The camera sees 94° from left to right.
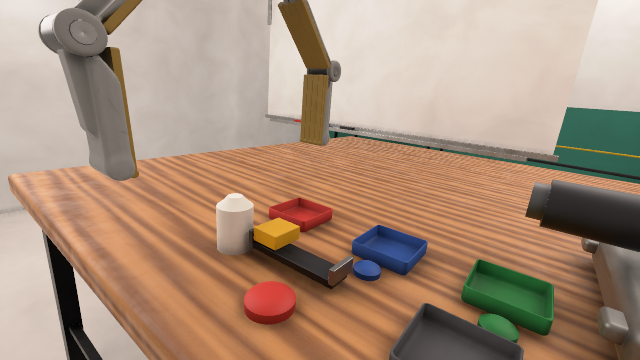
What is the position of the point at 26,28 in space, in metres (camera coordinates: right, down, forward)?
(-2.122, -1.095, 2.162)

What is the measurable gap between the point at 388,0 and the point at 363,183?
6.209 feet

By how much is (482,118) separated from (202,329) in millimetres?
2179

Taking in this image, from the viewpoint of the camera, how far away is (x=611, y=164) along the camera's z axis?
2.846m

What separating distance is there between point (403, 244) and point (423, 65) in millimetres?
1967

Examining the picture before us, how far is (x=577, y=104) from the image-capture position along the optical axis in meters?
2.923

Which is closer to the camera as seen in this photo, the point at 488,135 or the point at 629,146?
the point at 488,135

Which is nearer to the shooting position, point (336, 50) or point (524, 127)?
point (524, 127)

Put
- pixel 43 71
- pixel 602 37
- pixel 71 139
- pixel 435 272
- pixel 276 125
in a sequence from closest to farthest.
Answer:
pixel 435 272
pixel 43 71
pixel 71 139
pixel 602 37
pixel 276 125

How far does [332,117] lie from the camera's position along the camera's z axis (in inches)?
109.81

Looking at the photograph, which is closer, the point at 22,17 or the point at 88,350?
the point at 88,350

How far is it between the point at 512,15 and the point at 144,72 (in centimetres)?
301.6

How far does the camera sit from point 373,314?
419mm

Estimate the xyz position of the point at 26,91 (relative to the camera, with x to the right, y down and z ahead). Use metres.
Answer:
(-2.193, -0.661, 2.235)

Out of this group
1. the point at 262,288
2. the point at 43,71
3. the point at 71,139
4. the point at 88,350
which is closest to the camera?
the point at 262,288

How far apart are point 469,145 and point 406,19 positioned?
1.048 m

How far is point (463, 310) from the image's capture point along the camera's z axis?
442 mm

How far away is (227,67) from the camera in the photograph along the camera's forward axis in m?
3.510

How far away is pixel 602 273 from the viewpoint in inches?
19.88

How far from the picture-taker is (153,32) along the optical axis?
281.5 cm

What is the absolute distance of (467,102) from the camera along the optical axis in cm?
208.4

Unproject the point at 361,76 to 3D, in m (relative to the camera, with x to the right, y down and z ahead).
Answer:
(0.352, -0.879, 2.539)

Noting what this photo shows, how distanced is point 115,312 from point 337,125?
8.092ft
